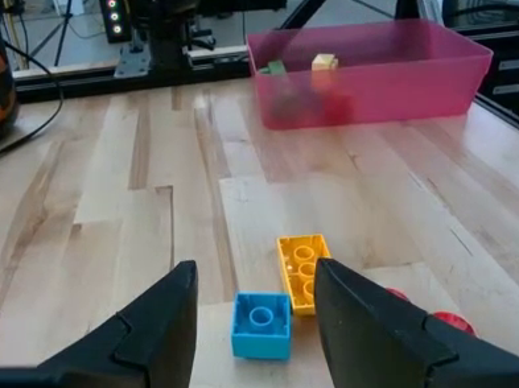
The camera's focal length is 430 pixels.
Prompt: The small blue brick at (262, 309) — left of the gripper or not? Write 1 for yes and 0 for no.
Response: 0

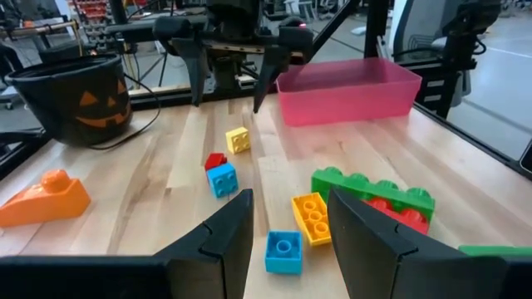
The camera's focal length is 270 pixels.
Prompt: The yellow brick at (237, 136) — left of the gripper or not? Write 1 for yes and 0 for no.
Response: 1

